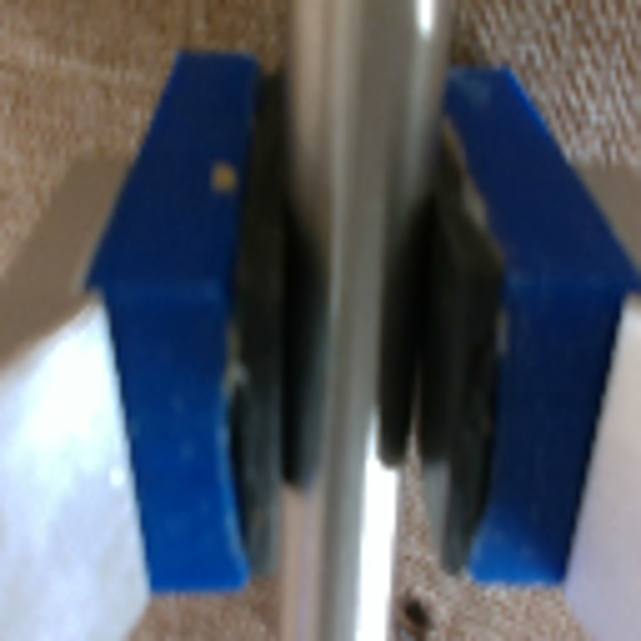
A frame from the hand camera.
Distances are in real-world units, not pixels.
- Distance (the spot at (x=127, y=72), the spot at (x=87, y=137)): 3 cm
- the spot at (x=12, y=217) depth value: 30 cm
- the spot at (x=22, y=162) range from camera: 28 cm
